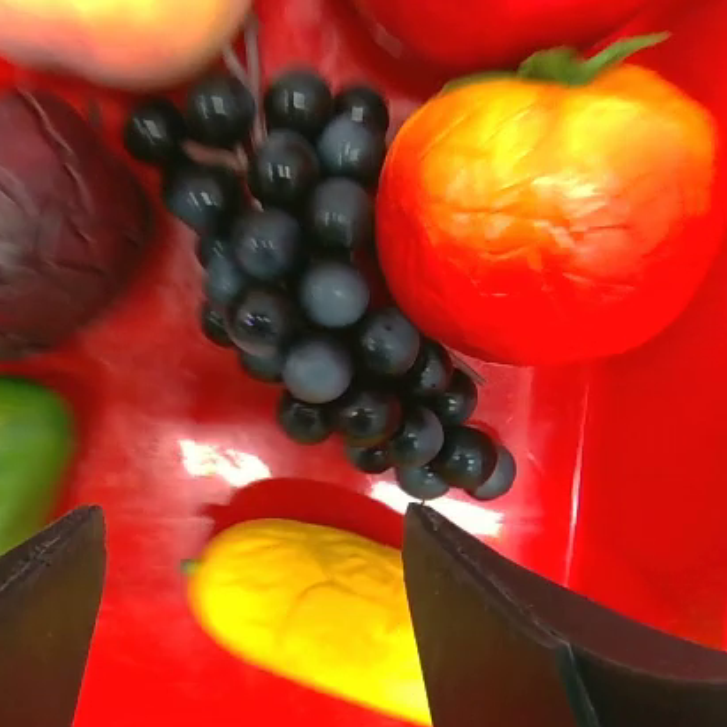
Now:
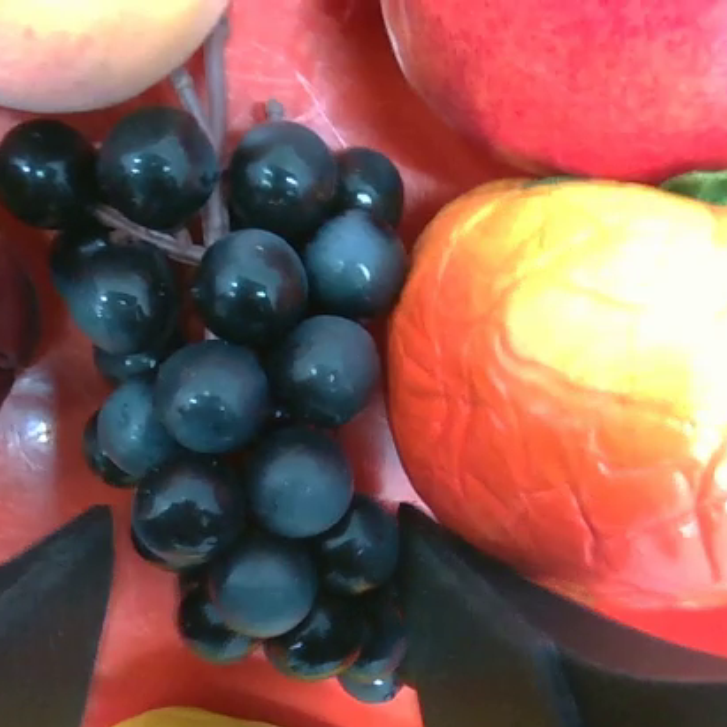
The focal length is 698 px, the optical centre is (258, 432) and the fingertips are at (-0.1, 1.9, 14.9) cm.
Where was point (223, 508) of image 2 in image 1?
[280, 311]
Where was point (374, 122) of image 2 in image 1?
[363, 67]
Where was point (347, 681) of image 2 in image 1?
[403, 476]
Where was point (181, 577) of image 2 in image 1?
[275, 386]
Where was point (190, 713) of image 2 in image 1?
[285, 520]
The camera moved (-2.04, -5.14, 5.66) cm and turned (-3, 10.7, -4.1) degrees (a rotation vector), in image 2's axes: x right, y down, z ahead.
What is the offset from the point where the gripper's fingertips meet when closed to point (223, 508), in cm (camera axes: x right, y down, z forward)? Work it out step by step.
Match in image 1: (280, 311)
Lens distortion: small
With the camera's turn undone = (280, 311) rotated by (3, -10.7, 4.1) degrees = (159, 269)
Disparity in y = 269 - 508 = -239 px
Pixels from centre = 269 - 432 = -163 px
Depth = (focal length * move down - pixels from centre * move ahead) / disparity = (698 * (-5.14) - (-163) * 5.66) / (-239) = (-3587.72 - (-922.58)) / (-239) = -2665.14 / (-239) = 11.2 cm
Right of the camera = (x - centre x) * depth / focal length = (223 - 258) * 11.2 / 698 = -0.6 cm
Down from the camera = (y - centre y) * depth / focal length = (508 - 432) * 11.2 / 698 = 1.2 cm
From the fingertips = (right, down, depth) - fingertips = (-0.6, 1.2, 11.2) - (-0.1, 1.9, 14.9) = (-0.5, -0.7, -3.7) cm
Is that point where the fingertips would close? no
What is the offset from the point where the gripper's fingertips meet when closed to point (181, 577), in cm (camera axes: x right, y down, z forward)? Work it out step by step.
Match in image 1: (275, 386)
Lens distortion: small
With the camera's turn undone = (275, 386) rotated by (3, -10.7, 4.1) degrees = (148, 345)
Disparity in y = 345 - 577 = -232 px
Pixels from centre = 345 - 432 = -87 px
Depth = (focal length * move down - pixels from centre * move ahead) / disparity = (698 * (-5.14) - (-87) * 5.66) / (-232) = (-3587.72 - (-492.42)) / (-232) = -3095.3 / (-232) = 13.3 cm
Right of the camera = (x - centre x) * depth / focal length = (181 - 258) * 13.3 / 698 = -1.5 cm
Down from the camera = (y - centre y) * depth / focal length = (577 - 432) * 13.3 / 698 = 2.8 cm
From the fingertips = (right, down, depth) - fingertips = (-1.5, 2.8, 13.3) - (-0.1, 1.9, 14.9) = (-1.4, 0.9, -1.6) cm
Is that point where the fingertips would close? yes
